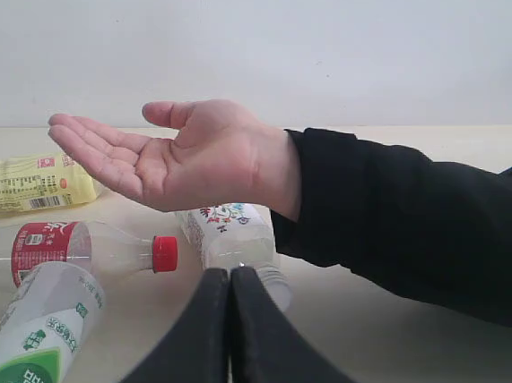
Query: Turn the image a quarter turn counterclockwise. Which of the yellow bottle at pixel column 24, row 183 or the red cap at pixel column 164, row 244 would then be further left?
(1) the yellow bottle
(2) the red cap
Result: 1
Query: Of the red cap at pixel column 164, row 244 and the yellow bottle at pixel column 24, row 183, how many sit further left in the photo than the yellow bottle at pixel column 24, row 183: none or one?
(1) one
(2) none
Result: 2
